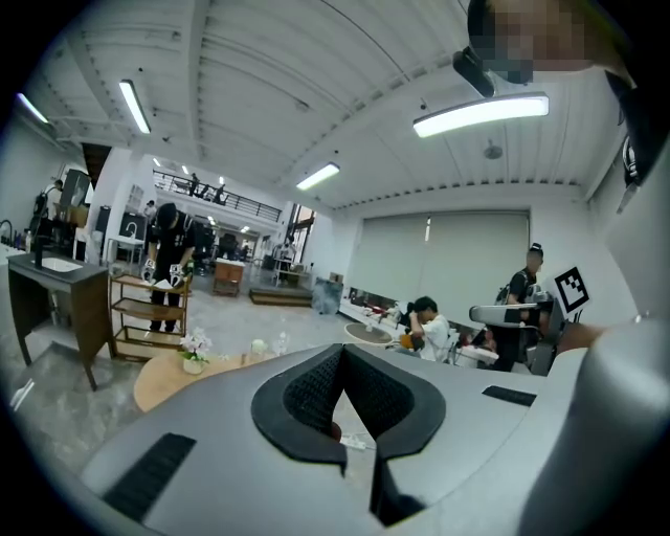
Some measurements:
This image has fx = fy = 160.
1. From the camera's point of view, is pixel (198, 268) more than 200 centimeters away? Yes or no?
Yes.
